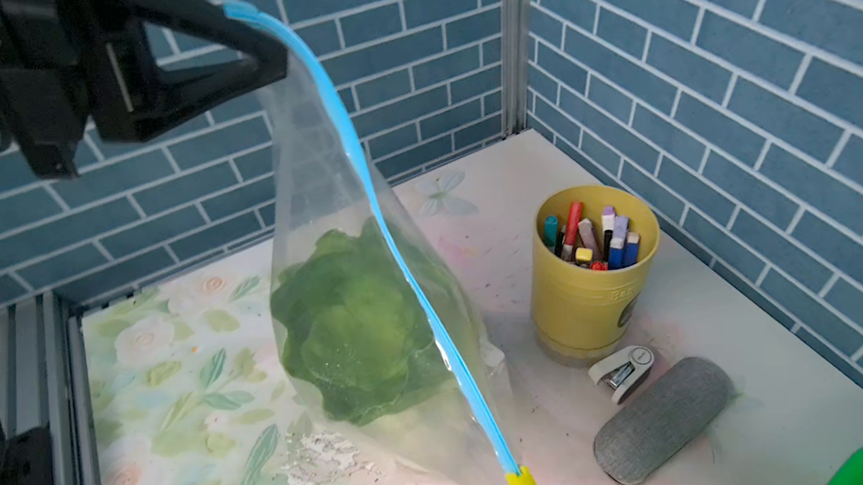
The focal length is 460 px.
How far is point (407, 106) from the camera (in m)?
0.717
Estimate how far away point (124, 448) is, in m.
0.466
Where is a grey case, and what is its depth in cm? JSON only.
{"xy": [663, 420], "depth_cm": 44.2}
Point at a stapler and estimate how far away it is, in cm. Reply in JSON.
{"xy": [621, 370], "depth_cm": 49.1}
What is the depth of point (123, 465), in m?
0.456
